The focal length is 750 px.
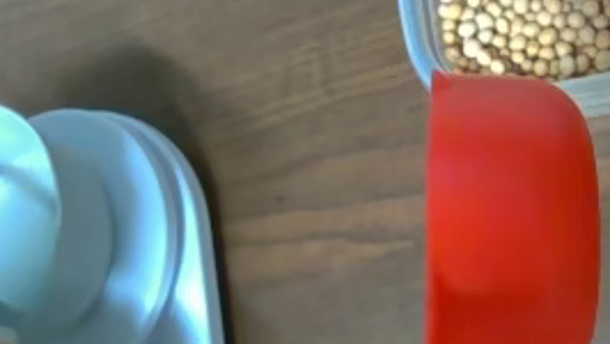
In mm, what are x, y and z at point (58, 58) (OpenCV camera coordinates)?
(-140, -65, 467)

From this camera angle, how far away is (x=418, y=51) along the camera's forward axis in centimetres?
27.6

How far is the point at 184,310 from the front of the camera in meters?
0.359

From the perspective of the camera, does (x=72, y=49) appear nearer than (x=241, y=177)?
No

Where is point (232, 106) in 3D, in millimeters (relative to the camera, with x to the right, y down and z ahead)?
(-35, -33, 401)

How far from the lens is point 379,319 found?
1.103ft

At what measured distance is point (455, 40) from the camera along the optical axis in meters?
0.284

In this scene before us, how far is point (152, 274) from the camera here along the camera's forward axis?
0.355 meters

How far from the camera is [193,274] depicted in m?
0.362

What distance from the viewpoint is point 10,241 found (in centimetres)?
39.5

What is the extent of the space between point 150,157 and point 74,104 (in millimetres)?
101

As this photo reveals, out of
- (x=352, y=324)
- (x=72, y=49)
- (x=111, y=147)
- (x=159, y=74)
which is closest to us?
(x=352, y=324)

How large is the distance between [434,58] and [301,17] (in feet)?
0.432

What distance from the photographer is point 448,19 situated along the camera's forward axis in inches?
11.30

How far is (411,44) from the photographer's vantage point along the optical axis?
278mm

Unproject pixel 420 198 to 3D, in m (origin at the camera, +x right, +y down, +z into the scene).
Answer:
(0.054, 0.012, 0.340)

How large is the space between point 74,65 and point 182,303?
0.572 feet

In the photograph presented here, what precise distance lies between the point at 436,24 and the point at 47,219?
0.218m

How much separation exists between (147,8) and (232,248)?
0.152 m

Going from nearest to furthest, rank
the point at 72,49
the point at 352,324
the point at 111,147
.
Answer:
the point at 352,324 < the point at 111,147 < the point at 72,49

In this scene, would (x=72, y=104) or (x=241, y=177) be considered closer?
(x=241, y=177)

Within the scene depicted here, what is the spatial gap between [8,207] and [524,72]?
0.263 m
